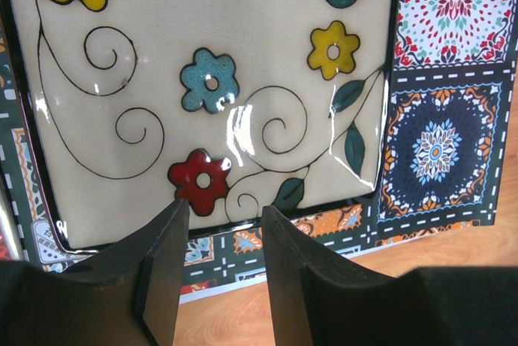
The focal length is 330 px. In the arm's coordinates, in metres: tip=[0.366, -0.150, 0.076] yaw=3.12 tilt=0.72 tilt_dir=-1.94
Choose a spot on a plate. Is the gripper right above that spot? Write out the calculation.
Plate: pixel (202, 89)
Where the gripper would land: (201, 182)
Offset right in the picture ≈ 0.001 m
Offset up in the picture ≈ 0.054 m
Picture right, in the arm's axes = (cos(yaw), sin(yaw)) = (cos(3.12), sin(3.12)) = (-1.000, 0.022)
Picture up, in the arm's axes = (-sin(yaw), cos(yaw)) = (-0.022, -1.000)
Move = offset right × picture right + offset up × picture up = 0.001 × (-1.000, 0.022) + 0.054 × (-0.022, -1.000) = (-0.002, -0.054) m
New position = tip + move = (0.366, -0.150) + (-0.002, -0.054) = (0.364, -0.204) m
Length of the move = √((-0.002)² + (-0.054)²) = 0.054 m
Lined up (within 0.02 m)? 0.054 ≥ 0.02, so no
